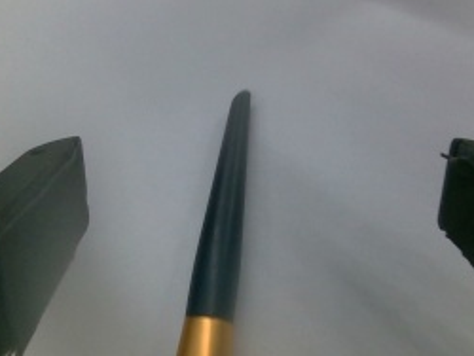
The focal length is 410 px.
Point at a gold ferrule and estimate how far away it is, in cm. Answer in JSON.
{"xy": [207, 336], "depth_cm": 13.4}
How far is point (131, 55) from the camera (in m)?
0.230
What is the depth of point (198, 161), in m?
0.185
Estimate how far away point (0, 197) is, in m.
0.069
